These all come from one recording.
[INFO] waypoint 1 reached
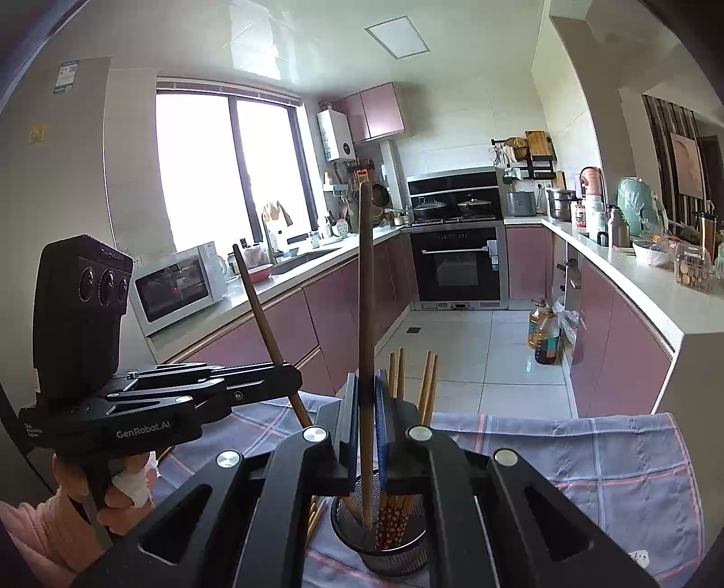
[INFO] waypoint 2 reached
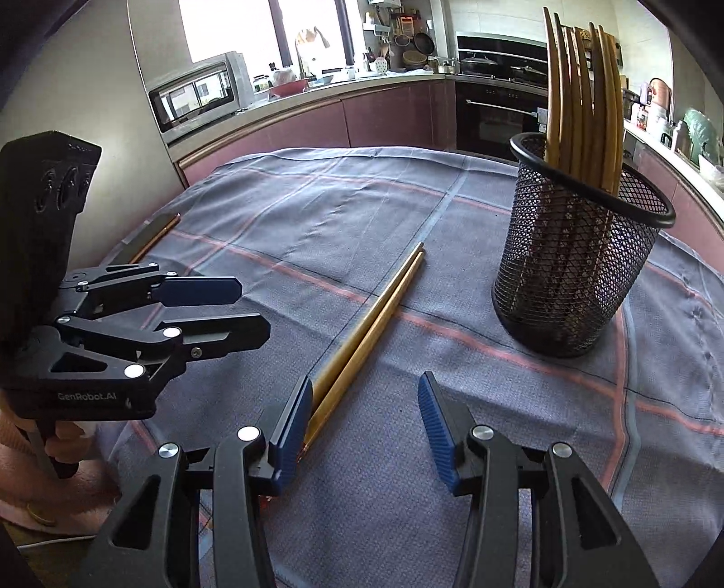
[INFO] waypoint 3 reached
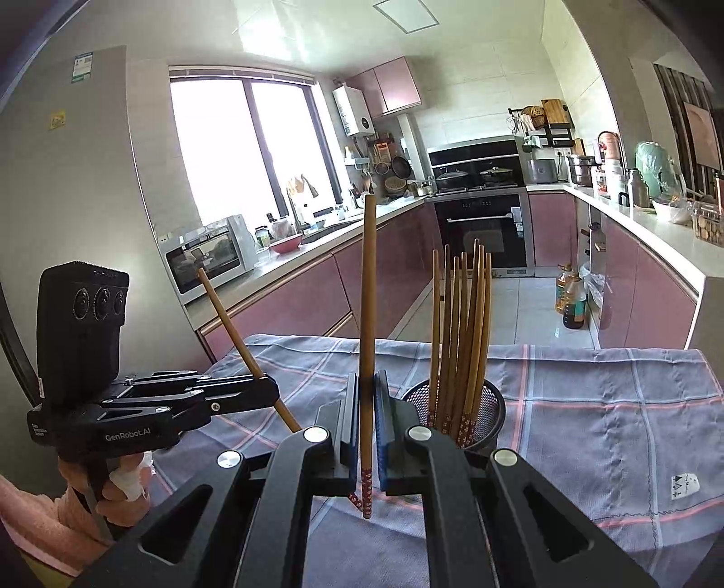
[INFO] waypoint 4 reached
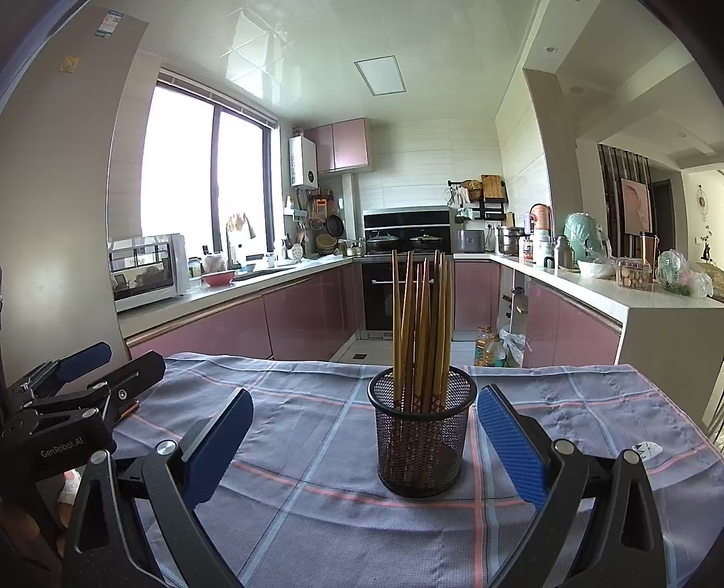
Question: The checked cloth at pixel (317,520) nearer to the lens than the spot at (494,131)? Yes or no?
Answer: Yes.

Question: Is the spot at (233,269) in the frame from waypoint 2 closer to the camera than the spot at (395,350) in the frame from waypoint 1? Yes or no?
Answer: Yes.

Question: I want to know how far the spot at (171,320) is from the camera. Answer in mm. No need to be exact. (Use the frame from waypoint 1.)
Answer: 873 millimeters.

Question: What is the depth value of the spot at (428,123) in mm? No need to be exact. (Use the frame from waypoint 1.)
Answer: 2298 millimeters.

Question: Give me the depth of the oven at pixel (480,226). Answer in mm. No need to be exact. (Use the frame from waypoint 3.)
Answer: 2157 millimeters.

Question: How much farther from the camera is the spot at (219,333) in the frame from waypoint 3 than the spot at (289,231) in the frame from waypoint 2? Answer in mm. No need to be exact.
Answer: 567 millimeters.

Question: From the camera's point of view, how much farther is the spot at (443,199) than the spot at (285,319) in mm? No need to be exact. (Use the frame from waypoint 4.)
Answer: 1210 millimeters.

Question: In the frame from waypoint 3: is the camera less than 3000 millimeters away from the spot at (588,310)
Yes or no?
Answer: Yes.

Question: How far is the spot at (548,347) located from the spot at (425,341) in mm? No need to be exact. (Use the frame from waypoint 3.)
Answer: 1455 millimeters.

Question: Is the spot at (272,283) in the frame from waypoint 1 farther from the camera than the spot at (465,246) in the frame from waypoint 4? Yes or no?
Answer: No.

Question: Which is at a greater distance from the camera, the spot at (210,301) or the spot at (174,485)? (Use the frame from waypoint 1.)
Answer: The spot at (210,301).

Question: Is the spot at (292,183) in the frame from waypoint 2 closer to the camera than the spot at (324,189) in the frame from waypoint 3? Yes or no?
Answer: Yes.

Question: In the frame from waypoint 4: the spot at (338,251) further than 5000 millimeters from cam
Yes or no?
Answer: No.

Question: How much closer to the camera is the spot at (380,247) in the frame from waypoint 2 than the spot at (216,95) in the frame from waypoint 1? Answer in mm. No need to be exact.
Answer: 1122 millimeters.

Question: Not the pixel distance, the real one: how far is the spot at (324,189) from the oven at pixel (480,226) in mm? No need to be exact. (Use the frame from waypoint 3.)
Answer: 1413 millimeters.

